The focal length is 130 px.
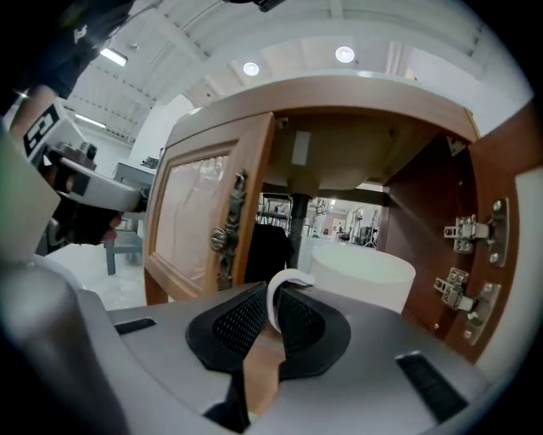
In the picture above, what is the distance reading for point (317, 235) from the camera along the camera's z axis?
4206 millimetres
